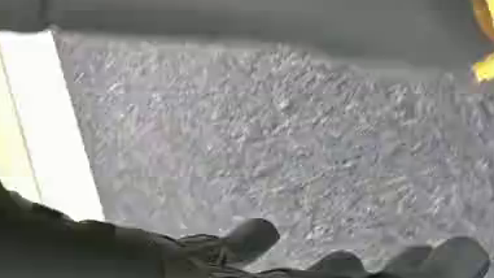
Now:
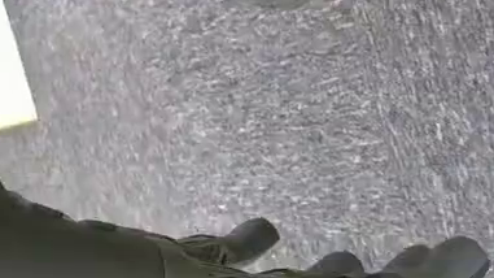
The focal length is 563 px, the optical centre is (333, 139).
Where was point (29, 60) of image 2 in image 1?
[100, 178]
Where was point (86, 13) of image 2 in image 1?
[153, 130]
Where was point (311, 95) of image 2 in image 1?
[380, 195]
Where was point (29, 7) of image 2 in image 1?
[100, 128]
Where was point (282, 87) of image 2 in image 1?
[348, 189]
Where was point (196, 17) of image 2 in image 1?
[258, 126]
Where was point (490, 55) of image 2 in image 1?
out of view
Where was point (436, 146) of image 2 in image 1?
out of view
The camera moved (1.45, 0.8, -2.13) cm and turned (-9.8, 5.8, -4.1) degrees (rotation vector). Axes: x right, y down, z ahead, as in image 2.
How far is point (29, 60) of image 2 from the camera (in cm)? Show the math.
Same point in image 1: (100, 178)
Lens distortion: small
Without the rotation = (100, 178) rotated by (9.8, -5.8, 4.1) degrees = (30, 61)
Shift in x = 30 - 29 = 1 px, too small to triangulate
Depth ≈ 130.3 cm
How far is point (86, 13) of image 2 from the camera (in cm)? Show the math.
Same point in image 1: (153, 130)
Lens distortion: small
Without the rotation = (153, 130) rotated by (9.8, -5.8, 4.1) degrees = (88, 14)
Shift in x = 88 - 86 = 2 px, too small to triangulate
Depth ≈ 110.8 cm
